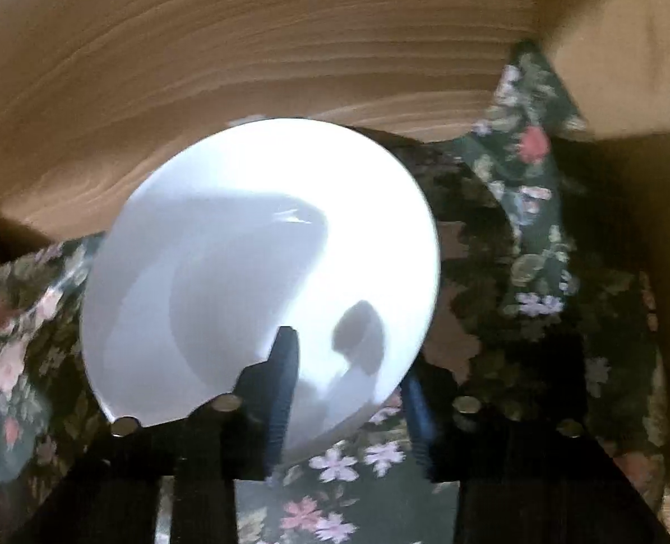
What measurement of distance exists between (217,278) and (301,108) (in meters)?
0.103

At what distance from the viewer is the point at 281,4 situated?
0.410 ft

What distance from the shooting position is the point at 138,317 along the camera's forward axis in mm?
150

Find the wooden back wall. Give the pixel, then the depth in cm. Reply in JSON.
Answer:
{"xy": [241, 24], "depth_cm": 13.2}

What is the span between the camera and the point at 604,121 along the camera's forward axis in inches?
3.46

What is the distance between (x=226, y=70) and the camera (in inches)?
6.03

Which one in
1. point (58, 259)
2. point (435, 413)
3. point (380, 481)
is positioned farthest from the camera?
point (58, 259)

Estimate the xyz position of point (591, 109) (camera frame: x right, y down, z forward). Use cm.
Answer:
(9.7, -6.0, 9.3)

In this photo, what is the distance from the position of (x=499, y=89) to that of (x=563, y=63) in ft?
0.160

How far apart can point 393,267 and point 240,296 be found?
0.077 meters

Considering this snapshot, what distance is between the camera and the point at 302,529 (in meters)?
0.101

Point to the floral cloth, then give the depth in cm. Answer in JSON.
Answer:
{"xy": [342, 523], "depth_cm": 10.0}

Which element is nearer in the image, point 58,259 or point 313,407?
point 313,407

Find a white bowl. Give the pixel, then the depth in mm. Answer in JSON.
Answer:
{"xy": [263, 265], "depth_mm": 164}

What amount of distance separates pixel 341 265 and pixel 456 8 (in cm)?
14.0

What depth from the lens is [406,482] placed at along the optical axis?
0.104 meters

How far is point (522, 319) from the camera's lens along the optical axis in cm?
12.7

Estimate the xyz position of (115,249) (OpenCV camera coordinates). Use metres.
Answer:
(-0.106, -0.010, 0.143)

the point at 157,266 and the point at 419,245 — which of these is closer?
the point at 419,245

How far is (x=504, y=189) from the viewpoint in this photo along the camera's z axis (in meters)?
0.156
